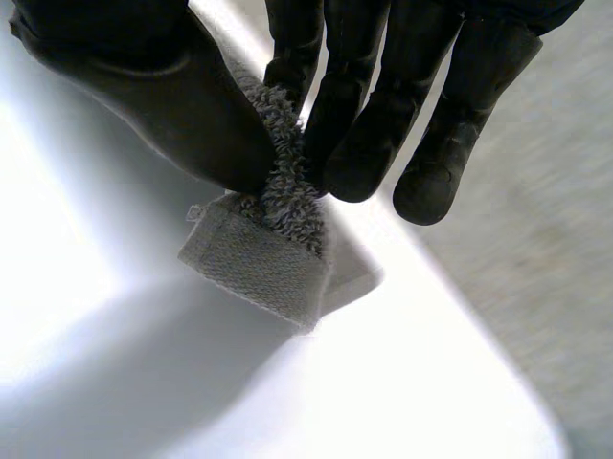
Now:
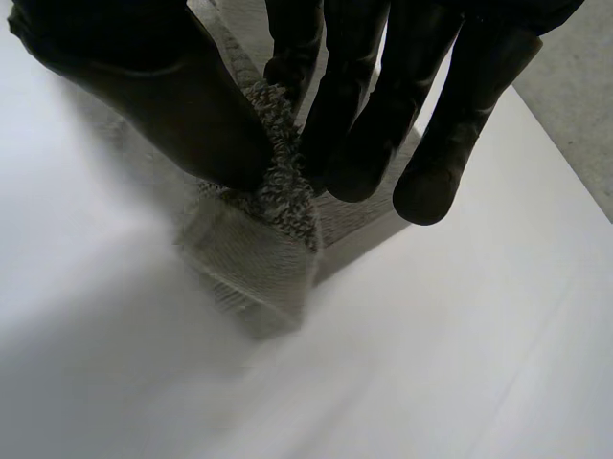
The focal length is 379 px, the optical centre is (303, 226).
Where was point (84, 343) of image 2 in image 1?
out of view
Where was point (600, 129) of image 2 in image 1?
[488, 274]
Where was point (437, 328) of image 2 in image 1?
out of view
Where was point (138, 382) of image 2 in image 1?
out of view
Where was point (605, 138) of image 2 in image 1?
[494, 283]
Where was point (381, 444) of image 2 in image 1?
out of view
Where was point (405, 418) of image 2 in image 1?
out of view
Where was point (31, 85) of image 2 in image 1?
out of view
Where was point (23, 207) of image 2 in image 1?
out of view
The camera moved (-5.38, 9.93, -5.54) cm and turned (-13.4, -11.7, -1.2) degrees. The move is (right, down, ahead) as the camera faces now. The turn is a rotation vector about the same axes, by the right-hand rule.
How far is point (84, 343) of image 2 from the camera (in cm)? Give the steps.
Match in image 1: out of view, so can't triangulate
Estimated depth: about 17.2 cm
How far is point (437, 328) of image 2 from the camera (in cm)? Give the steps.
Match in image 1: out of view, so can't triangulate
Estimated depth: about 28.3 cm
